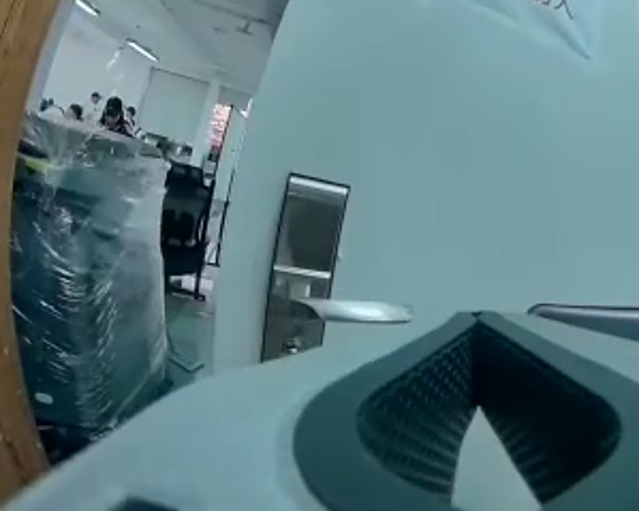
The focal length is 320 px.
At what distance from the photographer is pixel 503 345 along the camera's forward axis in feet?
0.287

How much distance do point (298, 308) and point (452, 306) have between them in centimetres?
18.9

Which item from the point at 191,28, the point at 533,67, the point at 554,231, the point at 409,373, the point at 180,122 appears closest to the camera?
the point at 409,373

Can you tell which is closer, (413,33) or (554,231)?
(413,33)

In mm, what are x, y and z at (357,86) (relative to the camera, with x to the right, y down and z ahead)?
(33, -187, 335)

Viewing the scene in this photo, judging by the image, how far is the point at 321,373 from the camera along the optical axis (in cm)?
8.9

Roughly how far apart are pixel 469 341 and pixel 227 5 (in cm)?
341.6

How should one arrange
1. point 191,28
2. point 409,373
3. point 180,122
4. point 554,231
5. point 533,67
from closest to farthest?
point 409,373, point 533,67, point 554,231, point 191,28, point 180,122

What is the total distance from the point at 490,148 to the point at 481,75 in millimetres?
98

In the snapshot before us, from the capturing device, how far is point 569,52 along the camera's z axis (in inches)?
11.90

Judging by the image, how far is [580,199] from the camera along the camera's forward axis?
1.189ft

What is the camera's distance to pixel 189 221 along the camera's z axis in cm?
337.0

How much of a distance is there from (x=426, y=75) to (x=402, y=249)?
8.38 inches

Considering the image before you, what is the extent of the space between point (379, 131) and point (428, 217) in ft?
0.389

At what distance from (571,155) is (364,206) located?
311mm

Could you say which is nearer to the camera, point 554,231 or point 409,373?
point 409,373

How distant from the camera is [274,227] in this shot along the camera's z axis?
14.86 inches

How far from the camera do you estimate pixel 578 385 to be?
5.9 centimetres

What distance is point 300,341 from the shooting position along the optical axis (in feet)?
1.346

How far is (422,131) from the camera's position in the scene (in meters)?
0.346

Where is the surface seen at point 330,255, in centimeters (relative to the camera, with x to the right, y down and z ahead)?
(1.2, 0.0, 38.0)

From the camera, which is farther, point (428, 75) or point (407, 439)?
point (428, 75)

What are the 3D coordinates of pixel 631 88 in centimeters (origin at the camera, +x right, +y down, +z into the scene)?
(49.6, -25.8, 30.8)
